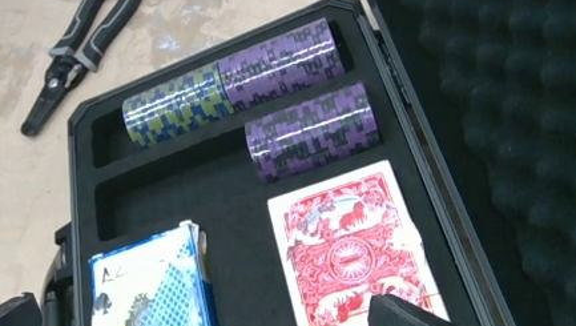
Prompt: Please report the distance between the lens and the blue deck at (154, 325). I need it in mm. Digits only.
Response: 285

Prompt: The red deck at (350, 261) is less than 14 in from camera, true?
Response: Yes

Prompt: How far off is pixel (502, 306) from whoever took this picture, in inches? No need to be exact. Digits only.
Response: 10

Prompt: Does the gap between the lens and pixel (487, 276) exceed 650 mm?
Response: No

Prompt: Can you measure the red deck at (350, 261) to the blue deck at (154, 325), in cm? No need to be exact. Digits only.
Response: 10

